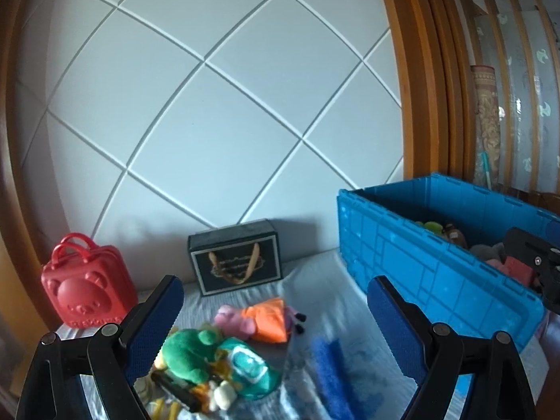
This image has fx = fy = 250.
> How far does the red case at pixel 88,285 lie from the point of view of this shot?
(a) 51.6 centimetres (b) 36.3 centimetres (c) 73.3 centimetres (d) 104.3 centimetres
(a) 51.6 centimetres
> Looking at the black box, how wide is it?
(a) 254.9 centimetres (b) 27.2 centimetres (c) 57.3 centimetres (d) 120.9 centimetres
(b) 27.2 centimetres
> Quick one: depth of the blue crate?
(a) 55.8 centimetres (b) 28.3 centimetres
(b) 28.3 centimetres
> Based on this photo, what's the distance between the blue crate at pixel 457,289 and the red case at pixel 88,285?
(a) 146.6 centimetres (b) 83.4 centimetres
(b) 83.4 centimetres
